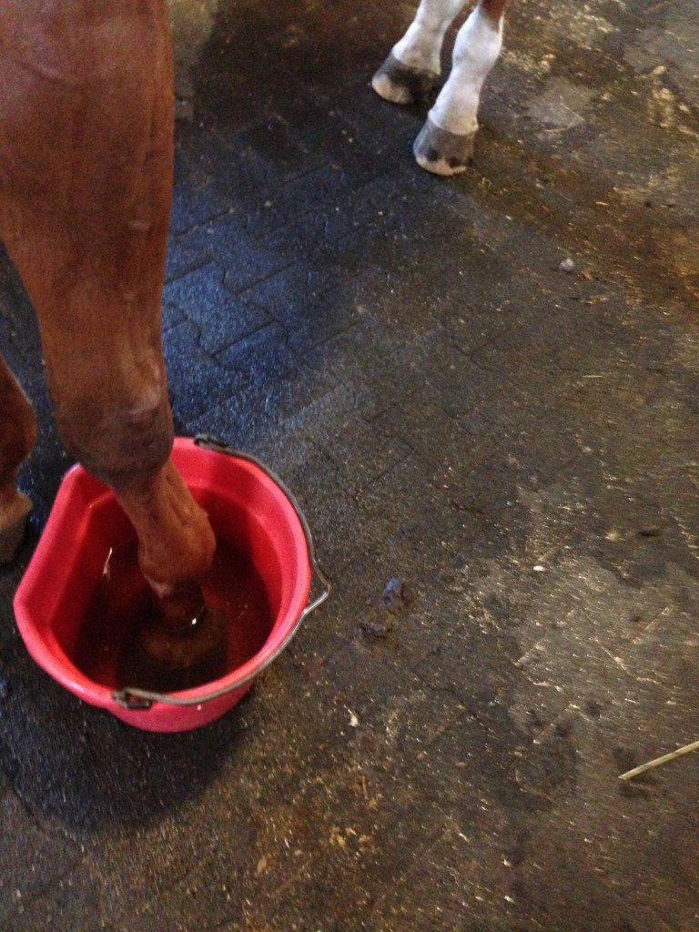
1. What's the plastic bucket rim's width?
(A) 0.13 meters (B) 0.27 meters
(B)
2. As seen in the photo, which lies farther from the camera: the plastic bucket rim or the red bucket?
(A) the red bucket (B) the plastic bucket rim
(A)
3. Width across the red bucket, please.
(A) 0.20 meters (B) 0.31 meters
(B)
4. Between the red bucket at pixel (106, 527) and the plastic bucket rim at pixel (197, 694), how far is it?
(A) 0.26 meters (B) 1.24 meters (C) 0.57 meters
(A)
